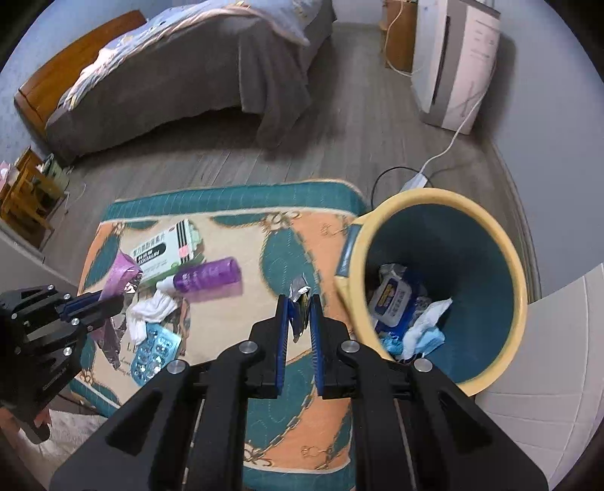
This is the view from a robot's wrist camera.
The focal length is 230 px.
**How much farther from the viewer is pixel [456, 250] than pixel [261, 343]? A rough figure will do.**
23 cm

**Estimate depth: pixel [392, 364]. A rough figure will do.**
7 cm

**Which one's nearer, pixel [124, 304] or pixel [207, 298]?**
pixel [124, 304]

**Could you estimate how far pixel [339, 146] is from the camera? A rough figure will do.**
71 cm

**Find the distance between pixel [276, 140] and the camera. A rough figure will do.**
73 cm

